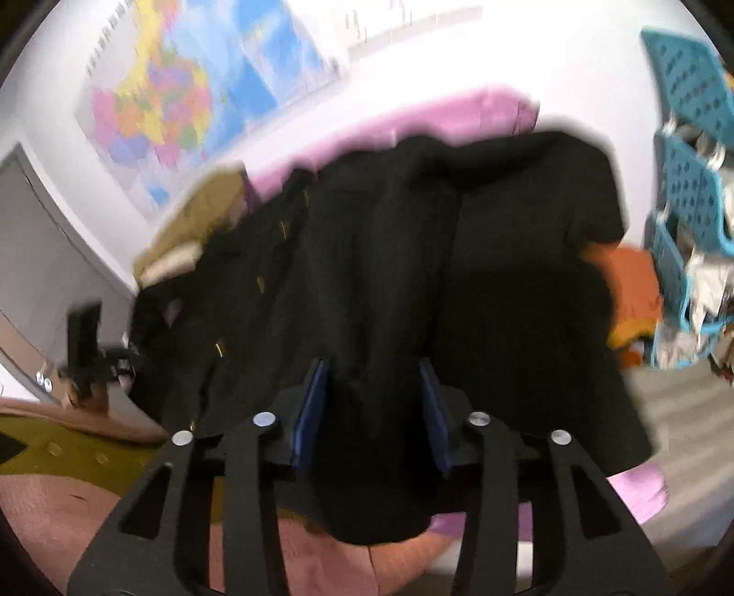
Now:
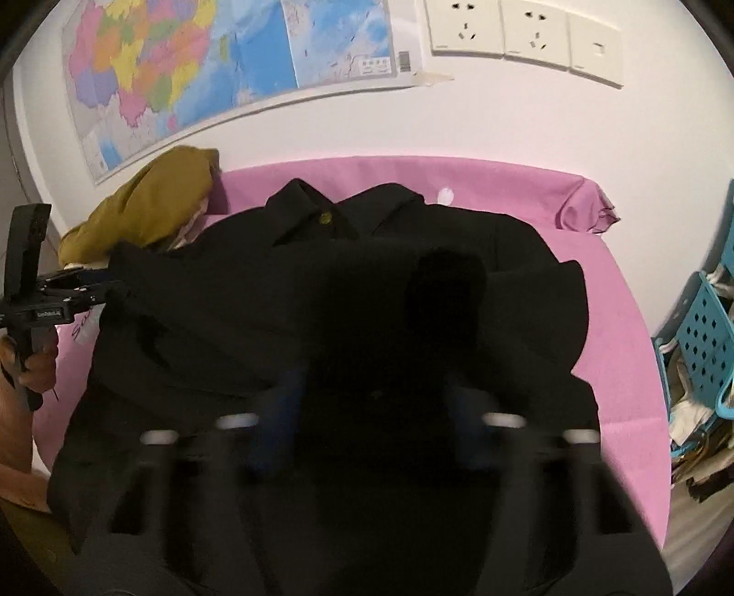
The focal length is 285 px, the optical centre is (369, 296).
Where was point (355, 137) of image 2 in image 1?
[326, 122]
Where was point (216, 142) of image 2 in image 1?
[239, 156]
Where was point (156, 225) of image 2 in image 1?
[212, 213]
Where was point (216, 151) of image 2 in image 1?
[242, 162]
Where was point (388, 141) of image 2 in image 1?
[346, 117]
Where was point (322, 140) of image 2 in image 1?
[307, 131]
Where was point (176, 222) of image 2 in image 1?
[226, 209]
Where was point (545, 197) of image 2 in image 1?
[463, 110]
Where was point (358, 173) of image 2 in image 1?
[335, 143]
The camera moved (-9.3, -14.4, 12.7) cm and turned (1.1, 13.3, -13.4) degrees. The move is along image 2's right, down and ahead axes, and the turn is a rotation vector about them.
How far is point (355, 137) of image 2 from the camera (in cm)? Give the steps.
In image 1: (326, 122)
Lens distortion: too large to triangulate
Estimated depth ≈ 33.4 cm
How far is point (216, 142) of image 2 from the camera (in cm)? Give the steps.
In image 1: (239, 156)
Lens distortion: too large to triangulate
Estimated depth ≈ 37.4 cm
